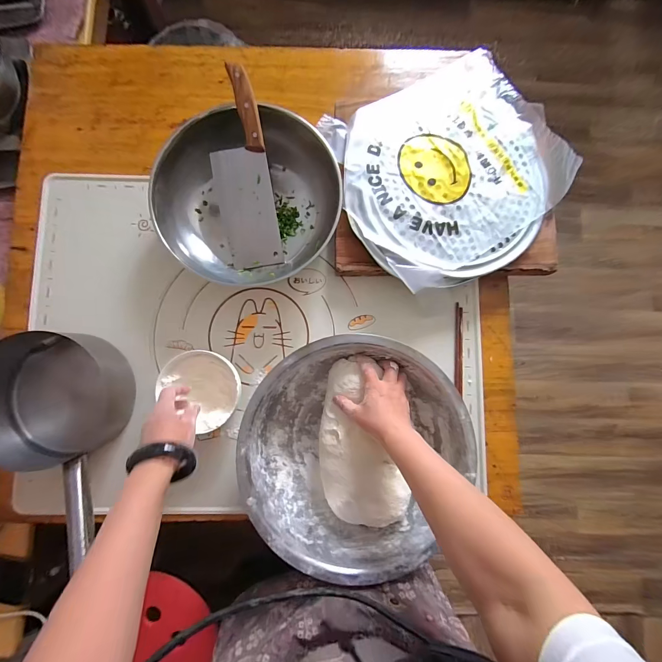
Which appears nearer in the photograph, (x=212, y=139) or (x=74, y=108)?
(x=212, y=139)

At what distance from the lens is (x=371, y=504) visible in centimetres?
48.7

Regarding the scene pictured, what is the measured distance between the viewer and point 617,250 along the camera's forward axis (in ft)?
4.490

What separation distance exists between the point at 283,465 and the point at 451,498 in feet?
0.948

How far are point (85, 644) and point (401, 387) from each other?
1.382ft

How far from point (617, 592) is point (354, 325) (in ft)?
4.101

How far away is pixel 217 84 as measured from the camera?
64.5 cm

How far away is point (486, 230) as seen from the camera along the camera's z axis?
1.823ft

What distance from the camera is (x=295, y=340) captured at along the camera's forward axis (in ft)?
1.912

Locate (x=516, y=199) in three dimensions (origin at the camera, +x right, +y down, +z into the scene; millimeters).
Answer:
(325, -230, 566)

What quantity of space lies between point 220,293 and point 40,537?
610 mm

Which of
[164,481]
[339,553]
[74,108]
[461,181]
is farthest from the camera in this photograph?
[74,108]

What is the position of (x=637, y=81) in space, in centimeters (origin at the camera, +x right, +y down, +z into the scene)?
(113.0, -91.8, 119.1)

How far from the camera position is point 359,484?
1.594 feet

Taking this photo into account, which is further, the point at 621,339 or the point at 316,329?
the point at 621,339

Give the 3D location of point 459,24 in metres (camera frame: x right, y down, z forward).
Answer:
(0.497, -1.180, 1.247)

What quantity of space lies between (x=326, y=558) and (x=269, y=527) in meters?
0.094

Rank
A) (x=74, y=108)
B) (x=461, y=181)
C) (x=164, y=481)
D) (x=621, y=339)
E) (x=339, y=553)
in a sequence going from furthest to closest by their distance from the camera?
(x=621, y=339) > (x=74, y=108) > (x=461, y=181) > (x=339, y=553) > (x=164, y=481)

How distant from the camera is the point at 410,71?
63.9 centimetres

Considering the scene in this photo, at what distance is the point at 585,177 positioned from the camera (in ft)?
4.168

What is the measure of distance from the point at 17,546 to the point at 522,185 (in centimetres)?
113.6

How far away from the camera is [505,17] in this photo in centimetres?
123.0

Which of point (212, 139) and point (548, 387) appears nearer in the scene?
point (212, 139)
